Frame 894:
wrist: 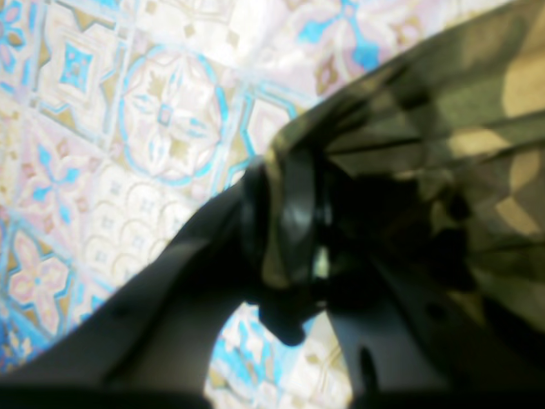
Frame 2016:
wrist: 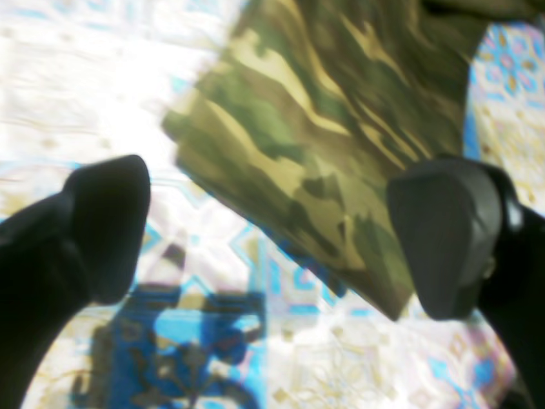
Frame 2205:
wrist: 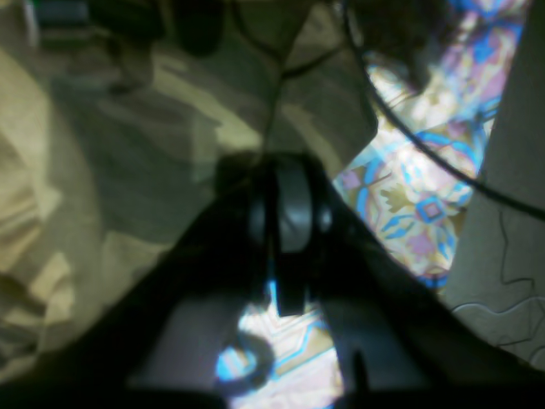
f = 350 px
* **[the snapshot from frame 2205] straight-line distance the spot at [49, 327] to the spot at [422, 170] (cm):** 21
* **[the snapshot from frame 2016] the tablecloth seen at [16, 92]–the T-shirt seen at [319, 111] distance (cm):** 20
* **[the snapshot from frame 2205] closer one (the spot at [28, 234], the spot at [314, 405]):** spot at [28, 234]
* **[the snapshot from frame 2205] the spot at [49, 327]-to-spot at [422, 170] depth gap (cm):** 4
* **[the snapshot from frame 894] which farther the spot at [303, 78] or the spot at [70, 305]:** spot at [70, 305]
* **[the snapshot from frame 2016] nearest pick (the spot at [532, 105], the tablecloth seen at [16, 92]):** tablecloth seen at [16, 92]
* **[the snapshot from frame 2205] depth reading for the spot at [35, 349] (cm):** 16
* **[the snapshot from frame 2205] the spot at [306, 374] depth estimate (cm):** 18
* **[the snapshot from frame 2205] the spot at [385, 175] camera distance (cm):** 21
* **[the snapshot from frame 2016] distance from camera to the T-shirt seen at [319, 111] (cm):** 26
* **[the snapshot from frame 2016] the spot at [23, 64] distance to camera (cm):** 23
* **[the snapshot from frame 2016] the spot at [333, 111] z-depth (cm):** 26
